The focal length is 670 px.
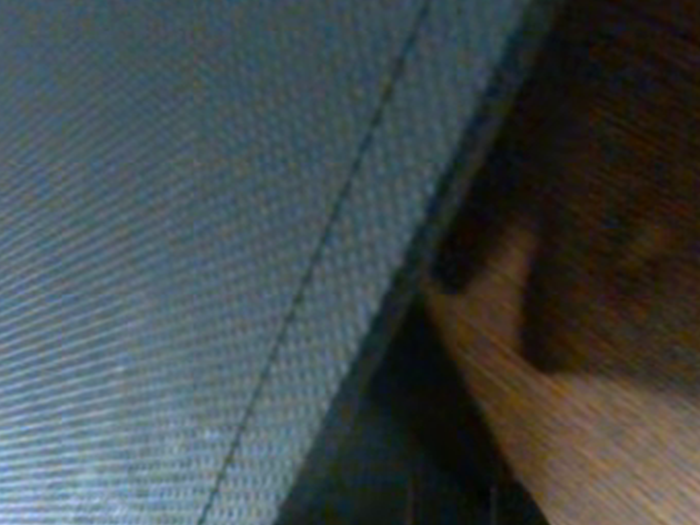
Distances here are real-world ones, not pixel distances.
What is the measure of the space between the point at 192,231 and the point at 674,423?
0.074 metres

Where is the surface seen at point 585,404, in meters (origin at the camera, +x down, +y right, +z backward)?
(0.023, 0.038, -0.103)

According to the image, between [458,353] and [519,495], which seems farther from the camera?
[458,353]

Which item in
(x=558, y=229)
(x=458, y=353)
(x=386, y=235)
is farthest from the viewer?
(x=458, y=353)

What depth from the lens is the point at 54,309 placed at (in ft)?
0.375

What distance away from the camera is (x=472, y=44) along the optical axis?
68 mm

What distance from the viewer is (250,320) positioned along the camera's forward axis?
8.6cm

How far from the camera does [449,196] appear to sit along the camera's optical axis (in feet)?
0.230

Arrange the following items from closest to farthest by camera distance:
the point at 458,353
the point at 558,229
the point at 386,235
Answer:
the point at 386,235 → the point at 558,229 → the point at 458,353

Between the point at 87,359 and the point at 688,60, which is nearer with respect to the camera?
the point at 688,60

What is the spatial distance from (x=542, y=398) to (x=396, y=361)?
37mm

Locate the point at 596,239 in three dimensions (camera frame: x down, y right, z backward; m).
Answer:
(-0.003, 0.035, -0.092)

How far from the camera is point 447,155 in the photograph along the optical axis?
69mm

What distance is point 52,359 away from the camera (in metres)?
0.113

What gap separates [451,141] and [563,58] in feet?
0.100

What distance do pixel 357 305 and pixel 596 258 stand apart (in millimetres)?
40

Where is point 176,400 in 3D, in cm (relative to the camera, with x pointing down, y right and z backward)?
(1.8, -2.3, -9.3)

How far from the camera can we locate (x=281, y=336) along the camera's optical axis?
8.2 cm

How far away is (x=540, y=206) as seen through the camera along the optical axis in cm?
9.8

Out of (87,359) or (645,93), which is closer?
(645,93)

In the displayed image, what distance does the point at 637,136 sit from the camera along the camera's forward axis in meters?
0.083

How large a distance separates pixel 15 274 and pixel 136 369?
0.037 metres

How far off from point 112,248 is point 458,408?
6.8 cm
